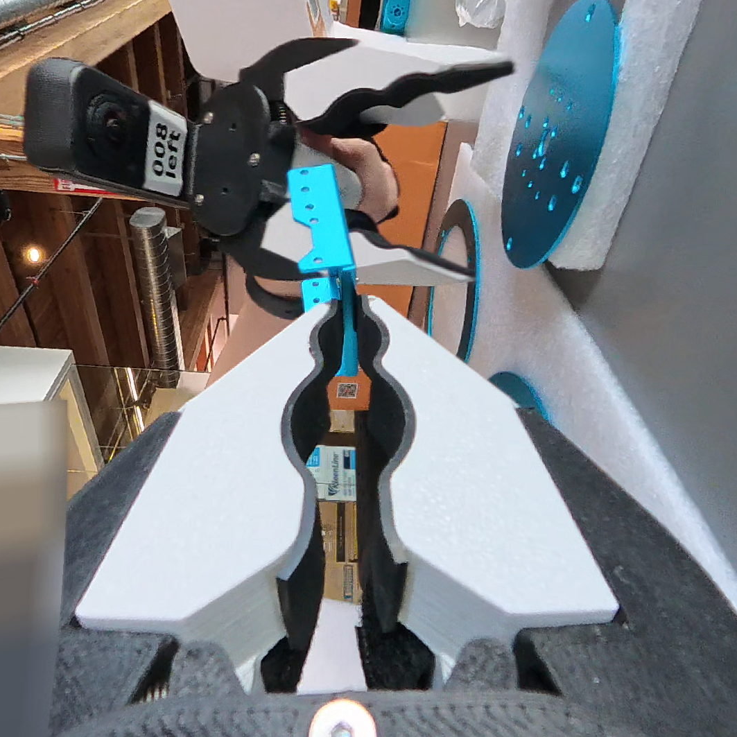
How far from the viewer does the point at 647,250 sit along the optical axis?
0.14 m

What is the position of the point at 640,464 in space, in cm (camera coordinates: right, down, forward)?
(6.5, 2.3, 13.7)

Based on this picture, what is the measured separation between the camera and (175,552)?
7.2cm

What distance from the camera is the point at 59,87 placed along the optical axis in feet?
0.67

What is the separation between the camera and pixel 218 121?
10.56 inches

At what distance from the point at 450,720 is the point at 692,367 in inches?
4.02

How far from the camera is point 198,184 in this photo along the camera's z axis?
278 millimetres

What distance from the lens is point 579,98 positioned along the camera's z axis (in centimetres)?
15.5

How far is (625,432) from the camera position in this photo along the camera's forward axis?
0.14m

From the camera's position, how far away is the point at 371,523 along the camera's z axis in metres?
0.51

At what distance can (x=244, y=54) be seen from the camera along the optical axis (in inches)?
13.92

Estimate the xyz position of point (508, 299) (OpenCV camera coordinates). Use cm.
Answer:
(5.8, -2.9, 23.3)

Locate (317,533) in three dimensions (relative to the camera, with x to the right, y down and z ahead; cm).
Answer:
(-0.8, 2.5, 8.6)

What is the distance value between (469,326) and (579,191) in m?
0.14
